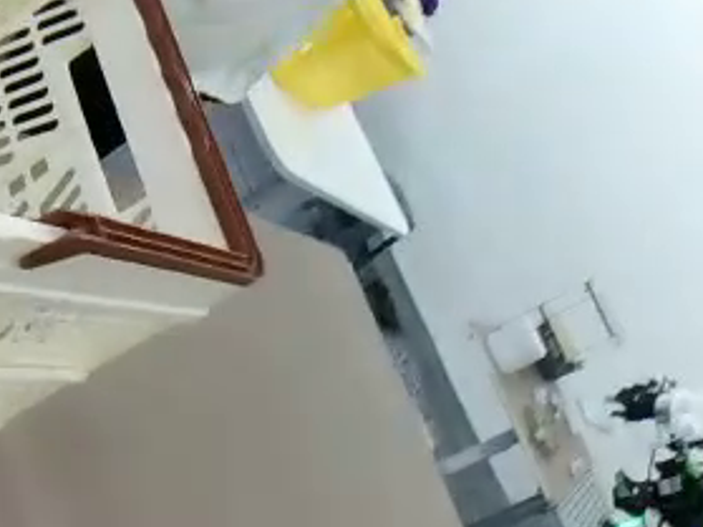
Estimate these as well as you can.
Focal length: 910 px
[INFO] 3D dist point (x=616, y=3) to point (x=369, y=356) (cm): 409
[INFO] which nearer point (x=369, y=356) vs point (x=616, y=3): point (x=369, y=356)
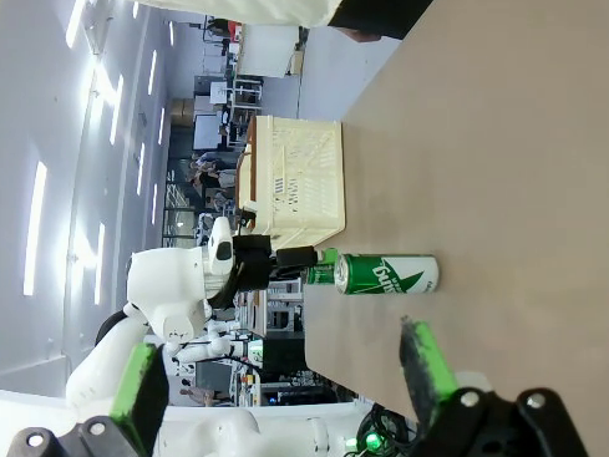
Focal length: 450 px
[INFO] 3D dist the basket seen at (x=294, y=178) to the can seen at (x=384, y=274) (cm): 44
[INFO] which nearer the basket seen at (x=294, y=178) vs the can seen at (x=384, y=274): can
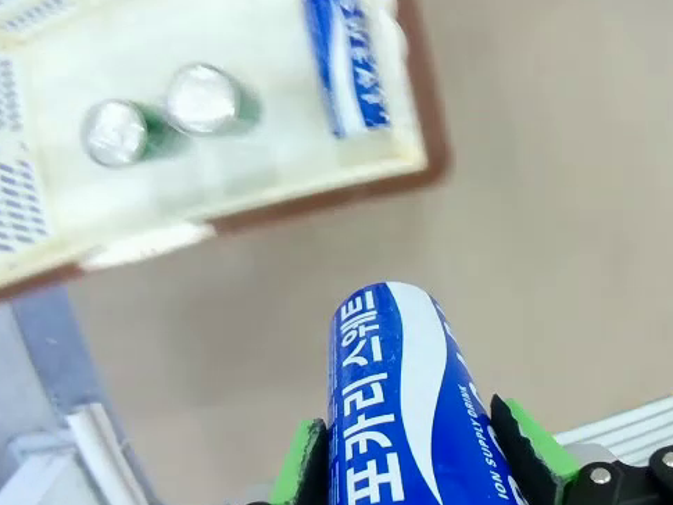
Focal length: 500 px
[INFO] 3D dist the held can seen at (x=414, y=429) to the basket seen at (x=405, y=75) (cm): 21
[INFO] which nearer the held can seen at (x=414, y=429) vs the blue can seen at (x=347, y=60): held can
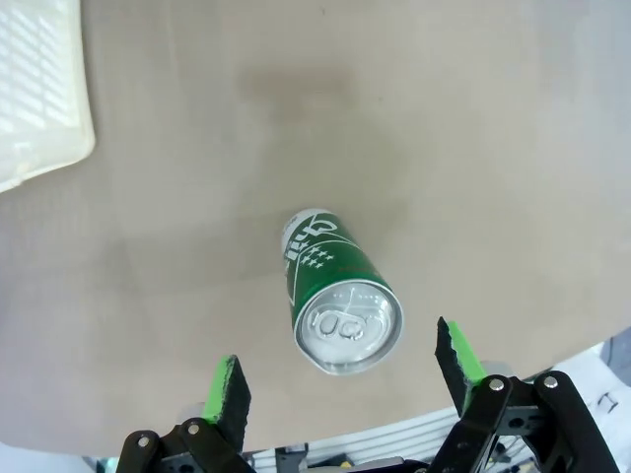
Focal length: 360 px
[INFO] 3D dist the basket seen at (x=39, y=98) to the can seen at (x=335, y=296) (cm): 21
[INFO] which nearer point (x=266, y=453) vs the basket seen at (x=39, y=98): basket seen at (x=39, y=98)
